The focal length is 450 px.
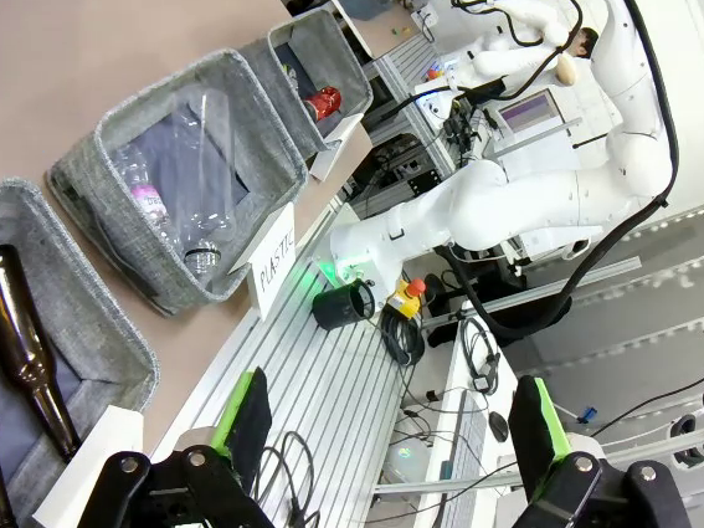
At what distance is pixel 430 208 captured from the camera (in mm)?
875

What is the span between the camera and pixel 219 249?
557mm

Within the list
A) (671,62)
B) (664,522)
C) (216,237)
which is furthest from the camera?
(671,62)

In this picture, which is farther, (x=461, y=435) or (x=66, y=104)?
(x=461, y=435)

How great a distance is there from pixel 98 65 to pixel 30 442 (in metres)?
0.452

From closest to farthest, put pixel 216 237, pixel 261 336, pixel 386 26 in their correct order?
1. pixel 216 237
2. pixel 261 336
3. pixel 386 26

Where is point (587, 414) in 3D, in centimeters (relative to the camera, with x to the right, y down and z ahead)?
(193.9, 122.7, 321.1)

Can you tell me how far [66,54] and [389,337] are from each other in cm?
90.8

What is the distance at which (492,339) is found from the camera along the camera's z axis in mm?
1319

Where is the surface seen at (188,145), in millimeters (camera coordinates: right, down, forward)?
(-220, -159, 566)

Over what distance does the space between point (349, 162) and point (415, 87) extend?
1.161 metres

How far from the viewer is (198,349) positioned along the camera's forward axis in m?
0.500

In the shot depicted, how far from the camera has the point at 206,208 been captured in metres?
0.569

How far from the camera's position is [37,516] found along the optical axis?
257mm

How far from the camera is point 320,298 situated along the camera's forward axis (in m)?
0.924

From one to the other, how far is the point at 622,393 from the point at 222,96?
3.760 m

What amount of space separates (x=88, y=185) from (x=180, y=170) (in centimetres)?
18.2

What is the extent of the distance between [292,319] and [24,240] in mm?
574

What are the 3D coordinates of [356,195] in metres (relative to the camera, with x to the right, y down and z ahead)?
(0.025, -0.353, 2.313)

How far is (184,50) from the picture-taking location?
0.614 m

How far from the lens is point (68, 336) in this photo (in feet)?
1.185

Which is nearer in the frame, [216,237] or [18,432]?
[18,432]

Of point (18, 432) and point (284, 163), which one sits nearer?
point (18, 432)
